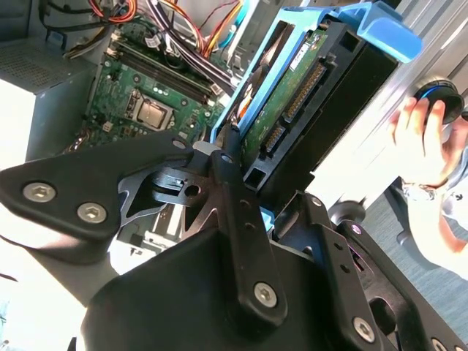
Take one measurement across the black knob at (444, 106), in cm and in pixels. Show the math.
Real size ≈ 6.4 cm
Opposite edges: (429, 82), (453, 121)
Apparent size = sqrt((453 - 429)^2 + (121 - 82)^2) = 46 px
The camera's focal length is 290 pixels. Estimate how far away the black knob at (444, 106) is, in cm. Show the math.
Depth = focal length * real size / apparent size = 290 * 6.4 / 46 = 40.3 cm
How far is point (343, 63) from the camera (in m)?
0.104
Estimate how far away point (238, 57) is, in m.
0.400
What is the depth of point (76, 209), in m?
0.067
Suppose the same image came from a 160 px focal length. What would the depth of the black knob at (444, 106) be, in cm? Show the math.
Depth = focal length * real size / apparent size = 160 * 6.4 / 46 = 22.3 cm
